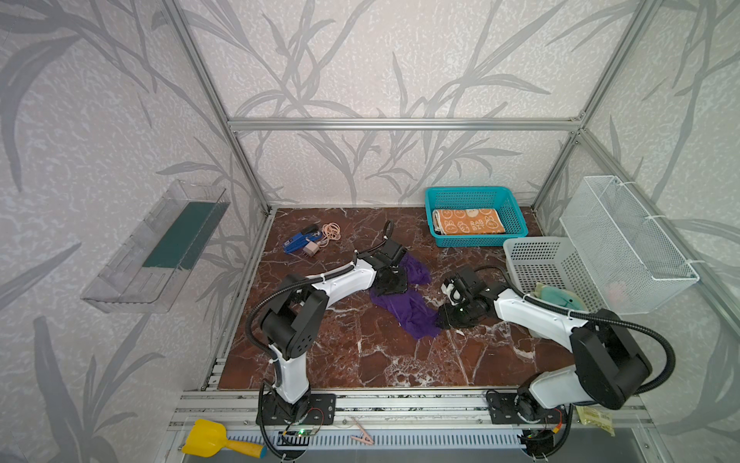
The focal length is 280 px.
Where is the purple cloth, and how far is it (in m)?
(411, 310), 0.902 m
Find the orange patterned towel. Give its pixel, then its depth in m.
(448, 221), 1.140 m
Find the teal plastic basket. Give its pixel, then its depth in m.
(501, 198), 1.195 m
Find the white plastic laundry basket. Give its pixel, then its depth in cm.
(524, 263), 106.4 cm
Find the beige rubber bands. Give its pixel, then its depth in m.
(331, 231), 1.147 m
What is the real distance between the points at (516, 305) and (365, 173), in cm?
78.7
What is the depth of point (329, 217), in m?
1.224
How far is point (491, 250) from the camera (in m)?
1.101
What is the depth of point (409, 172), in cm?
116.1
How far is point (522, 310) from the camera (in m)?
0.572
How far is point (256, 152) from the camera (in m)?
1.074
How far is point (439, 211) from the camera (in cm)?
114.3
